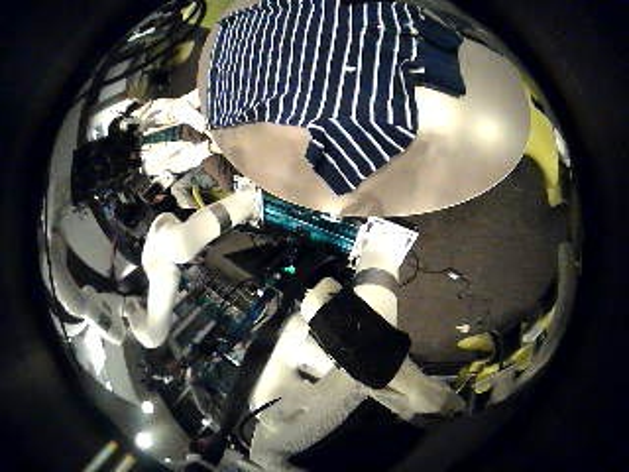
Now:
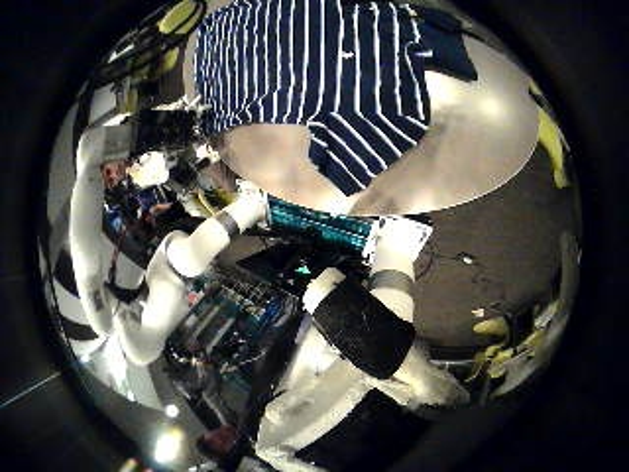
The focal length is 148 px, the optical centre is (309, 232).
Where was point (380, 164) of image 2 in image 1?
[370, 167]
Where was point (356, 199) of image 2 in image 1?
[346, 199]
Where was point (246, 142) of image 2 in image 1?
[250, 139]
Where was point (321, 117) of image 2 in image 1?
[321, 121]
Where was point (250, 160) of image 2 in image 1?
[251, 156]
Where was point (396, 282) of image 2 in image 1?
[380, 279]
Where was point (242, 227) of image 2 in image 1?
[234, 221]
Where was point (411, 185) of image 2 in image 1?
[398, 189]
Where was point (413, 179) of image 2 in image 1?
[399, 183]
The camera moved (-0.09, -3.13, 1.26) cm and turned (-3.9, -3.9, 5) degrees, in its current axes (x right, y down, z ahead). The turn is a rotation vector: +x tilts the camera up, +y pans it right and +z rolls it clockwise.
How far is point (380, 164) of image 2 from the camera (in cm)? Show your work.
Same point in image 1: (370, 167)
Lens distortion: too large to triangulate
Depth by eye ≈ 19.8 cm
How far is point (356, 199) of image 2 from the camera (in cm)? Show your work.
Same point in image 1: (346, 199)
Lens distortion: small
Without the rotation = (346, 199) rotated by (3.9, 3.9, -5) degrees = (354, 184)
Parallax in y = 184 − 199 = -15 px
Pixels from centre = 184 − 232 = -48 px
Depth = (focal length × move down − pixels from centre × move ahead) ÷ parallax = (148 × (-3.13) − (-48) × 1.26) ÷ (-15) = (-463.24 − (-60.48)) ÷ (-15) = -402.76 ÷ (-15) = 26.9 cm
